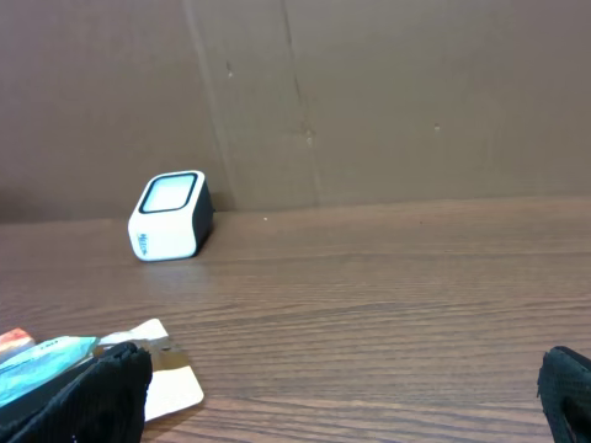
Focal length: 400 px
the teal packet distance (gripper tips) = 13.5 inches
